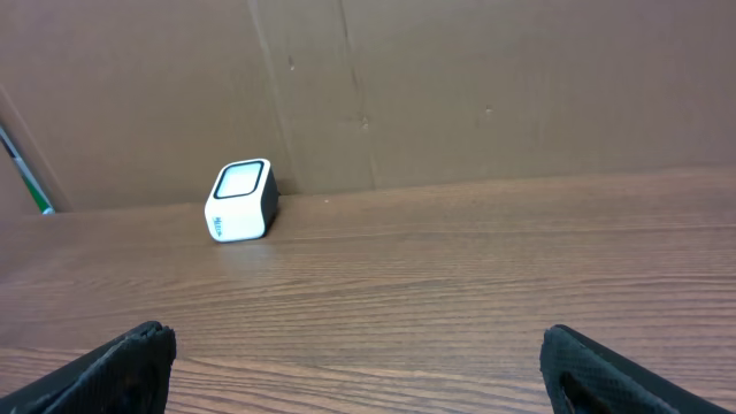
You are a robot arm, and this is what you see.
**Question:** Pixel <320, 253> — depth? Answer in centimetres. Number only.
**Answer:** 49.7

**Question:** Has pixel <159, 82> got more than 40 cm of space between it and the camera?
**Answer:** Yes.

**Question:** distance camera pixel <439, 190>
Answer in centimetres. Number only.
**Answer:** 61.4

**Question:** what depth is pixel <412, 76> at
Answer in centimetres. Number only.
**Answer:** 56.9

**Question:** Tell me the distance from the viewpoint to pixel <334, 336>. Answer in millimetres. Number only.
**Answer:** 355

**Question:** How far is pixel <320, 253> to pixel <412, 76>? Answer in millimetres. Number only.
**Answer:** 301

